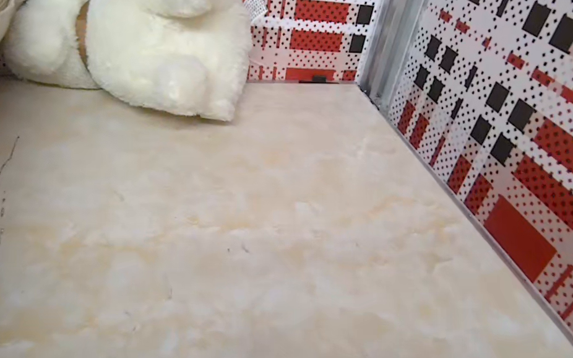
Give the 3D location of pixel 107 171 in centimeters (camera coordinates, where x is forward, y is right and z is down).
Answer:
(32.0, -14.5, -0.5)

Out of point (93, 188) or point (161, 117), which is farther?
point (161, 117)

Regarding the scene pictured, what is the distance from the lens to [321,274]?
0.951 ft

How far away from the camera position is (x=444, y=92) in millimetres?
477

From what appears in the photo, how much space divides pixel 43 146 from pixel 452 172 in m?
0.406

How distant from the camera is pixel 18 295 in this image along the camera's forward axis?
225 millimetres

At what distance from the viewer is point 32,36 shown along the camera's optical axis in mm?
344

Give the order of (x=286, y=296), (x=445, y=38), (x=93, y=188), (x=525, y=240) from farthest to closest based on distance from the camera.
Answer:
1. (x=445, y=38)
2. (x=525, y=240)
3. (x=93, y=188)
4. (x=286, y=296)

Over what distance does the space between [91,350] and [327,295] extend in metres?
0.147

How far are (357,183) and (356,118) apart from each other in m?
0.106

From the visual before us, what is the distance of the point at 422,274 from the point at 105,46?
12.13 inches

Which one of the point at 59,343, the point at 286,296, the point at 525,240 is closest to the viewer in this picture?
the point at 59,343

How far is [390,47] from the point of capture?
53.4cm

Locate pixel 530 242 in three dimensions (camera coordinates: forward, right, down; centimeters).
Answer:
(38.9, 20.8, 5.1)

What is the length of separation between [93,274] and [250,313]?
3.95 inches

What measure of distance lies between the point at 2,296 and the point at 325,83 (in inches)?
15.65

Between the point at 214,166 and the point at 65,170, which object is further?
the point at 214,166

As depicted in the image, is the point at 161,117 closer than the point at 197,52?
No

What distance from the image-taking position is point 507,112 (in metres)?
0.405

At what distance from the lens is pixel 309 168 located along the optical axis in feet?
1.248

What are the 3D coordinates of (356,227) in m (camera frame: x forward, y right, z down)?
(0.334, 0.052, 0.035)

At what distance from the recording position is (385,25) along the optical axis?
527 millimetres

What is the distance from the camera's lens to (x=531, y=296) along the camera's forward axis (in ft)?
1.041
